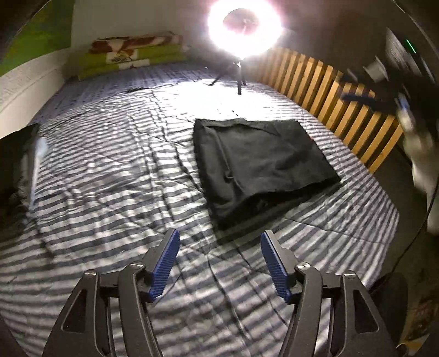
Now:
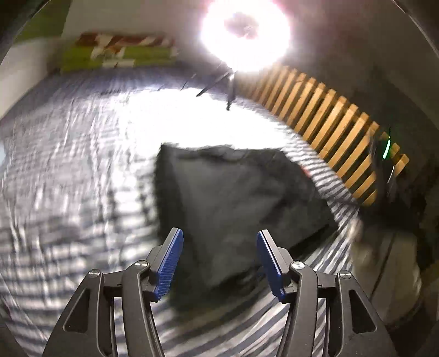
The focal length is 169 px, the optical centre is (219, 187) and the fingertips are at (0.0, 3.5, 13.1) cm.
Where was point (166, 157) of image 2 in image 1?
[199, 126]
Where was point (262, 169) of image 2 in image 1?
[279, 135]
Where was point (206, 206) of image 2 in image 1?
[238, 159]
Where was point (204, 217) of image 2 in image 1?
[237, 166]
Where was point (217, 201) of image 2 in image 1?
[246, 156]
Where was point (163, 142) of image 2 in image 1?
[194, 118]
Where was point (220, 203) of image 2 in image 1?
[249, 157]
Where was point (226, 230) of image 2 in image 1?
[255, 174]
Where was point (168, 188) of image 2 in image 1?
[203, 146]
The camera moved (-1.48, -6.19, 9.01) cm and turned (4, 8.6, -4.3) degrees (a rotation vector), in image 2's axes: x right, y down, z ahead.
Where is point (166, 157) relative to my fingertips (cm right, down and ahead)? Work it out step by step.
Match in image 1: (199, 126)
Lens distortion: too large to triangulate
Depth by eye ~ 26.8 cm
Right of the camera ~ -8.9 cm
Down from the camera ~ -5.0 cm
Offset = (right, down, depth) - fingertips = (-8.9, -5.0, 26.8) - (0.0, 3.5, 13.1) = (-8.9, -8.5, 13.7) cm
Is that point where the fingertips would close? no
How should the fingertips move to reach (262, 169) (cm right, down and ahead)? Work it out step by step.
Match in image 1: (279, 135)
Lens distortion: too large to triangulate
Depth by eye ~ 31.9 cm
Right of the camera ~ 8.3 cm
Down from the camera ~ -3.5 cm
Offset = (right, down, depth) - fingertips = (8.3, -3.5, 31.9) - (0.0, 3.5, 13.1) = (8.3, -7.0, 18.8) cm
Is that point where the fingertips would close? no
